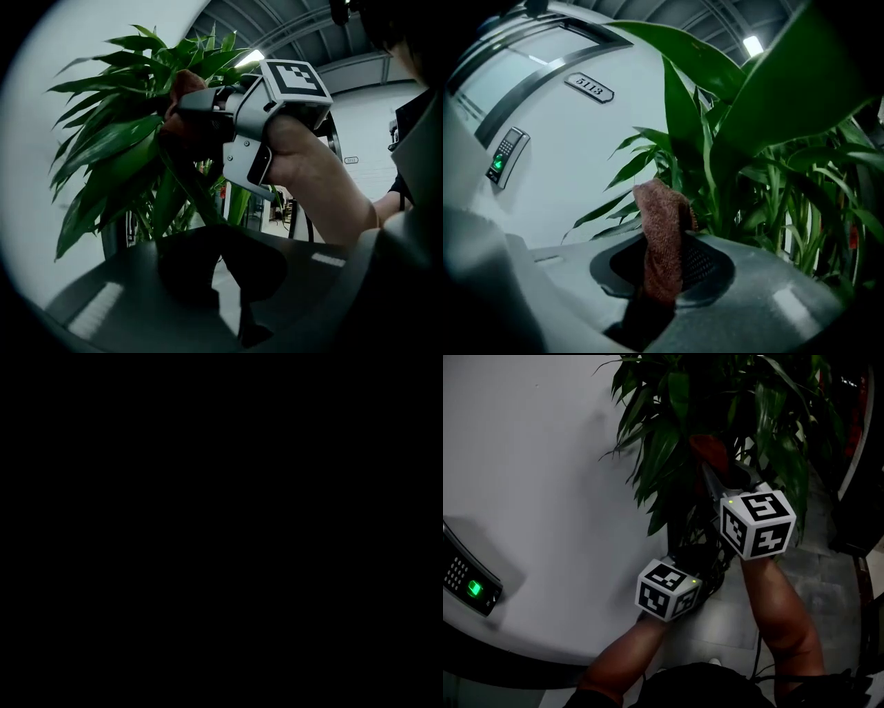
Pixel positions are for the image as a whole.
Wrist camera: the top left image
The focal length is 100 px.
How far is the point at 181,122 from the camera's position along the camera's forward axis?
13.9cm

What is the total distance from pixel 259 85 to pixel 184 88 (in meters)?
0.119

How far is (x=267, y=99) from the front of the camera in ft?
0.298

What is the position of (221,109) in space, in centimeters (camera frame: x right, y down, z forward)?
(0.2, -8.2, 11.8)

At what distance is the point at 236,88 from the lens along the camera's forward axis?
4.25 inches

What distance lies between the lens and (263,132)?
10.1cm

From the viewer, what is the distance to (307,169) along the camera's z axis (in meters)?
0.097

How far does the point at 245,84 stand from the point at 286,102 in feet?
0.185

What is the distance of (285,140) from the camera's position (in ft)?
0.326

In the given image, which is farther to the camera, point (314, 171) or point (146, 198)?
point (146, 198)

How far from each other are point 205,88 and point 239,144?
0.124 metres

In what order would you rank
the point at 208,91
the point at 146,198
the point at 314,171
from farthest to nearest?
the point at 146,198, the point at 208,91, the point at 314,171

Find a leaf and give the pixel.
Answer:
[184,190]

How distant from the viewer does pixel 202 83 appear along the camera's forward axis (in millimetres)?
140

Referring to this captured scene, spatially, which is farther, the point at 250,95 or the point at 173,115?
the point at 173,115

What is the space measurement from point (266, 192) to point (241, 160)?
44mm

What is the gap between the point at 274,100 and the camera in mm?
86

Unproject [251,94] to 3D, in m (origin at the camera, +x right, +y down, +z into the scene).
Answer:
(0.035, -0.088, 0.096)
